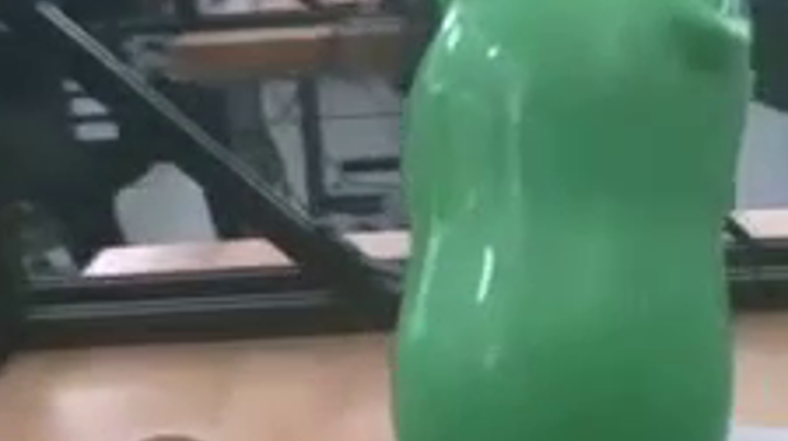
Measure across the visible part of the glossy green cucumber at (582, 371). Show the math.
Actual size ≈ 2.7 cm
Edges: (397, 363), (729, 378)
Size in the image = sqrt((729 - 397)^2 + (378 - 363)^2) = 332 px
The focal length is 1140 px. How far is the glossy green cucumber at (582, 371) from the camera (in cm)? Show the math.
Depth = focal length * actual size / size in the image = 1140 * 2.7 / 332 = 9.3 cm
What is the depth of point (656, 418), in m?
0.087
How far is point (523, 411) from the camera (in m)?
0.086
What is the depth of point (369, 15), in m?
1.826
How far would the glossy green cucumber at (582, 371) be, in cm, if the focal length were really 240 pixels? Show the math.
Depth = focal length * actual size / size in the image = 240 * 2.7 / 332 = 2.0 cm
